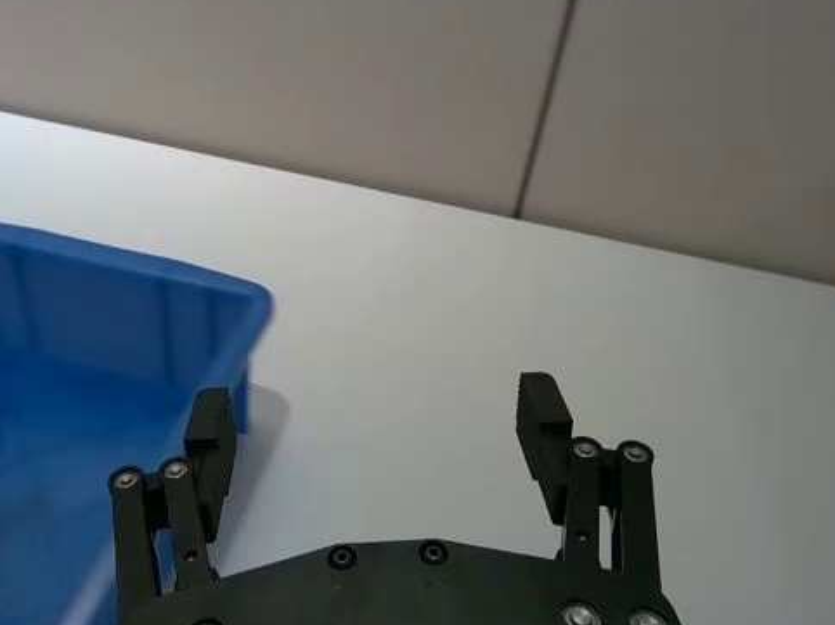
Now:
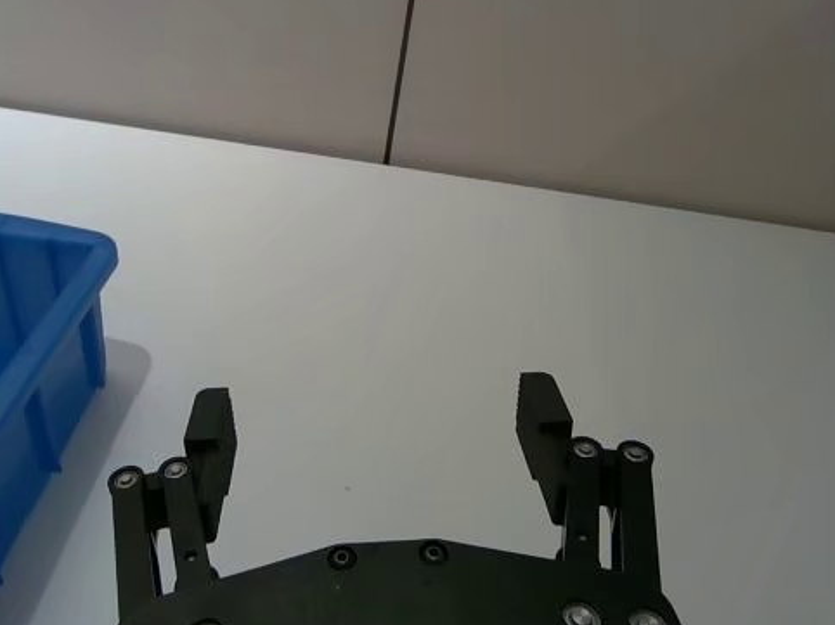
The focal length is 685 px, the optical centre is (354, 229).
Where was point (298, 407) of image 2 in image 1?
[434, 471]
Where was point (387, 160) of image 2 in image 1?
[518, 215]
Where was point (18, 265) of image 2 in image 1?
[178, 309]
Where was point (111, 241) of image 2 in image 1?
[270, 295]
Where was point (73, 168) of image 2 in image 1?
[214, 208]
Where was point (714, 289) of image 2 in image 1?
out of view
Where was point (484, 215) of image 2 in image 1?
[618, 280]
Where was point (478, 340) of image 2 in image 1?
[617, 415]
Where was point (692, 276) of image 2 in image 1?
out of view
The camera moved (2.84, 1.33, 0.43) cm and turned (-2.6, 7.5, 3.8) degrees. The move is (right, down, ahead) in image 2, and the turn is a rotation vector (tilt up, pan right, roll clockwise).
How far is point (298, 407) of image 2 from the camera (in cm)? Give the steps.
In image 1: (434, 471)
Lens distortion: small
With the camera's turn undone = (434, 471) rotated by (2.6, -7.5, -3.8) degrees = (358, 432)
Parallax in x = 358 - 298 = 60 px
Pixels from centre = 358 - 354 = 4 px
Depth = (focal length * move right - pixels from centre * move ahead) / parallax = (685 * 2.84 - 4 * 0.43) / 60 = (1945.4 - 1.72) / 60 = 1943.68 / 60 = 32.4 cm
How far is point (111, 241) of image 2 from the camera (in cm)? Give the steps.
In image 1: (270, 295)
Lens distortion: small
With the camera's turn undone = (270, 295) rotated by (2.6, -7.5, -3.8) degrees = (181, 274)
Parallax in x = 181 - 111 = 70 px
Pixels from centre = 181 - 354 = -173 px
Depth = (focal length * move right - pixels from centre * move ahead) / parallax = (685 * 2.84 - (-173) * 0.43) / 70 = (1945.4 - (-74.39)) / 70 = 2019.79 / 70 = 28.9 cm
